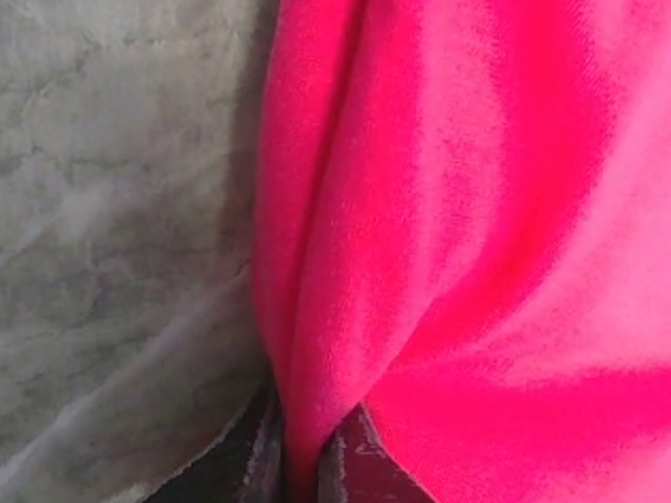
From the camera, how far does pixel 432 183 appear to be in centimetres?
12.5

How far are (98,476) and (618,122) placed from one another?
0.341 ft

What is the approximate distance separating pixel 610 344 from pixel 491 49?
0.228ft

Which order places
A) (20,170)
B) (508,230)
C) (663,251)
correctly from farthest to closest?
(663,251), (508,230), (20,170)

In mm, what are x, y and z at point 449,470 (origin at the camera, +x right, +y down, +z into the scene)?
(21, 41, 154)

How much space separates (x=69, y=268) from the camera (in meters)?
0.12

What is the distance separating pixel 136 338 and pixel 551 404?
0.273 ft

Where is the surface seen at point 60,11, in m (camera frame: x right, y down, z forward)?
(-0.033, -0.028, 0.101)

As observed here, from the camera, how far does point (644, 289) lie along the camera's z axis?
0.537 ft

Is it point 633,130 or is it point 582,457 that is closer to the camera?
point 633,130

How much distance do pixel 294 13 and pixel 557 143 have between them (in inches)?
1.95

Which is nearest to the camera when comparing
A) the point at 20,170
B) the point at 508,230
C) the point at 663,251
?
the point at 20,170

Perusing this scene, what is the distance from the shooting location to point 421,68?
11.9 centimetres

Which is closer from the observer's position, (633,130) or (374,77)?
(374,77)

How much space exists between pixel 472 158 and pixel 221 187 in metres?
0.04

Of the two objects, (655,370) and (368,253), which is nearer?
(368,253)

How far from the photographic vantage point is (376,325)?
12.4 cm

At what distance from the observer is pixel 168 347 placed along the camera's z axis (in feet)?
0.43

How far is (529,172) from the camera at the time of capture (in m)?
0.14

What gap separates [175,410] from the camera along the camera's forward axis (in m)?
0.14

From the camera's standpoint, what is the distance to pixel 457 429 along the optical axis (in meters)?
0.15

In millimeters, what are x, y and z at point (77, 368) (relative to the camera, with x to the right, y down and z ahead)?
(-39, 18, 124)

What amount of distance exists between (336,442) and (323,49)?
5.3cm
